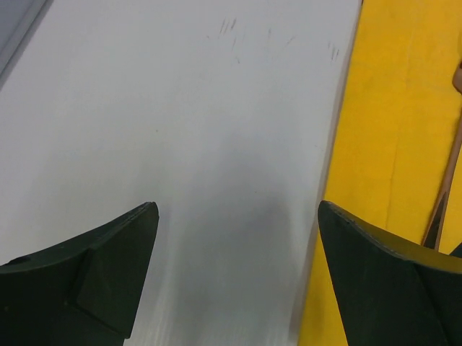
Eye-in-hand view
Operator: The fork handle near (x=444, y=194) on the left side of the tool? (Y/N)
Robot: N
Operator: What is the remaining forward travel for the fingers to reach the fork handle near (x=444, y=194) (cm)?
Robot: 2.7 cm ahead.
